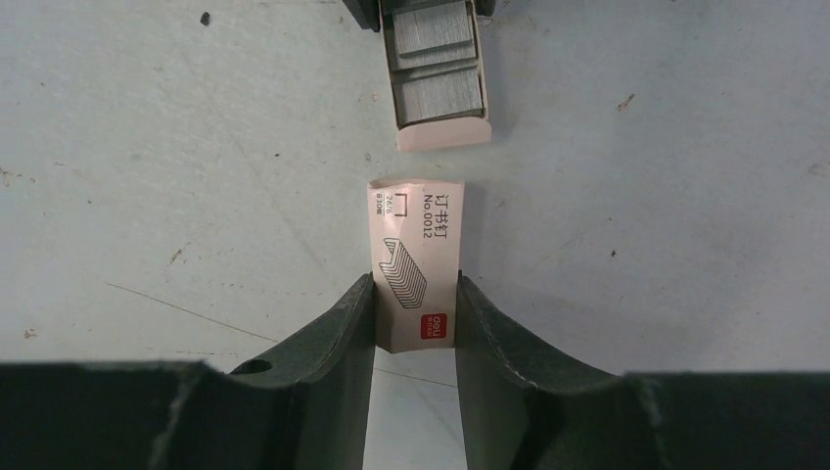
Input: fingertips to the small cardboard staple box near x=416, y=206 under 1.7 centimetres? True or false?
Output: false
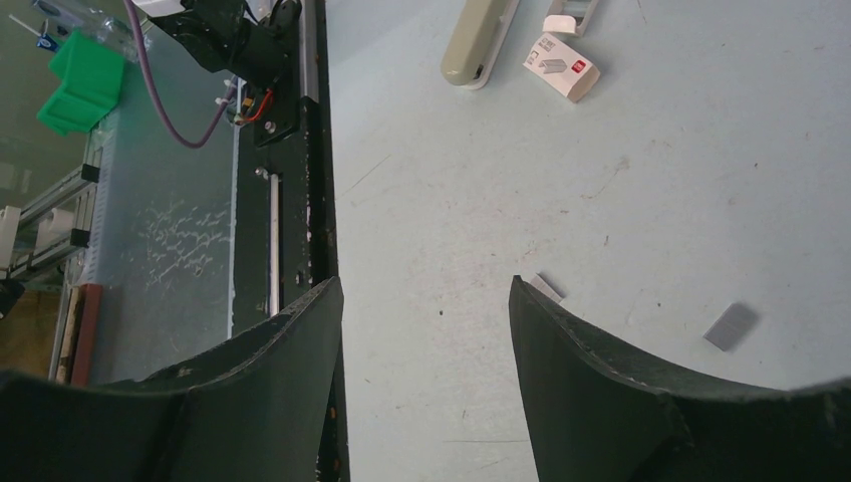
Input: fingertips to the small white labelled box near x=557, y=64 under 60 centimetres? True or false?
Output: true
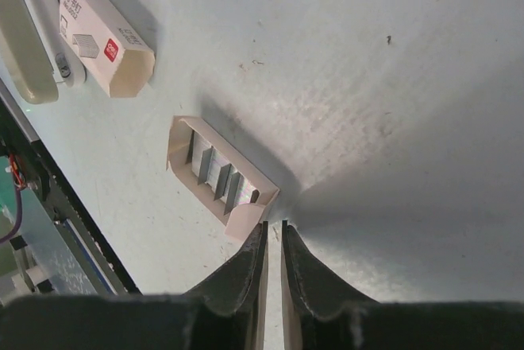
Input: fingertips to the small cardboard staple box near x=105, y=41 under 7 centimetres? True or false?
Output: false
